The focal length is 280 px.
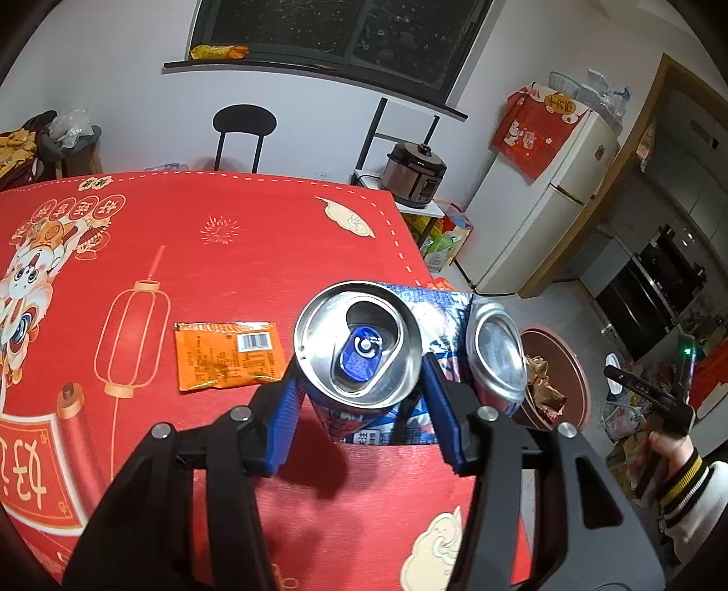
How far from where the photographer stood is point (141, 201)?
1.212 ft

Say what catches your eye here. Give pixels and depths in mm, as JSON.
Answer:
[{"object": "crushed can", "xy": [360, 350], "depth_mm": 102}]

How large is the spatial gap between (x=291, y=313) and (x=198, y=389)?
0.145 metres

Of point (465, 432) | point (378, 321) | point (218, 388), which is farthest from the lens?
point (218, 388)

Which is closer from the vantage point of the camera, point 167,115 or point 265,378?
point 265,378

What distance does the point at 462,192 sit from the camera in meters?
1.797

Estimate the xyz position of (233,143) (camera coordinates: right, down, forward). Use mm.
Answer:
(-616, -702, 1086)

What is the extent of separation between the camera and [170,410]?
0.671 ft

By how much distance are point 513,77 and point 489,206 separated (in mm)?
874

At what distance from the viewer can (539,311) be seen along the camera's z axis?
1873 mm

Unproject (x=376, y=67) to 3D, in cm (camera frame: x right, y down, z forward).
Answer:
(6.2, -116.9, 110.9)

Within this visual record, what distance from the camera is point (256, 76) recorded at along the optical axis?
87.0 cm

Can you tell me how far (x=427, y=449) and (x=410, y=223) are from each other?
1.488 m

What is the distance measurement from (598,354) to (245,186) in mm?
2816

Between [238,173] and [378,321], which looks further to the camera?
[238,173]

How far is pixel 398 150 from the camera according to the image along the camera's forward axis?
116.2 cm

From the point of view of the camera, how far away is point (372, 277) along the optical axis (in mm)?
415

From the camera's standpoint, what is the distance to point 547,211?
1229 mm
